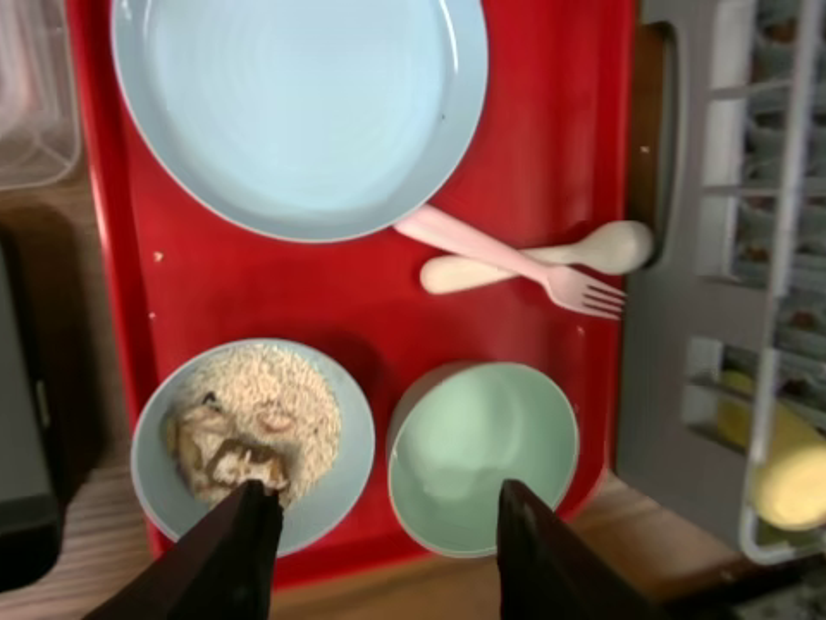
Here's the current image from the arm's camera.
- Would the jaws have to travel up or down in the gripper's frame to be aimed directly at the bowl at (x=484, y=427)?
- In the end effector's frame, the vertical direction toward the bowl at (x=484, y=427) is down.
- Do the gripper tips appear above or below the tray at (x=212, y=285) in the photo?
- The gripper tips appear below the tray at (x=212, y=285) in the photo.
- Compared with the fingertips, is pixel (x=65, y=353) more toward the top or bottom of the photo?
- Pixel (x=65, y=353) is closer to the top edge than the fingertips.
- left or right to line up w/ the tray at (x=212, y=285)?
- To bring the tool in line with the tray at (x=212, y=285), nudge it left.
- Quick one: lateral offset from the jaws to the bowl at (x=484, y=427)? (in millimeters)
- Measured left/right from the fingertips, the bowl at (x=484, y=427) sits 63 millimeters right.
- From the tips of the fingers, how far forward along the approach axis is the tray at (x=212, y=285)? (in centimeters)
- Measured along the approach axis, the fingertips are short of the tray at (x=212, y=285) by 20.6 centimeters.
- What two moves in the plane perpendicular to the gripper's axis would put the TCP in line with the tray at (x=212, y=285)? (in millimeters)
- To line the gripper up with the tray at (x=212, y=285) in its own frame, it should move 94 millimeters left and 47 millimeters down.
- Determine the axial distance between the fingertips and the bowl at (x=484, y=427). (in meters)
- Along the gripper's pointing direction, the bowl at (x=484, y=427) lies ahead of the fingertips by 0.222 meters.
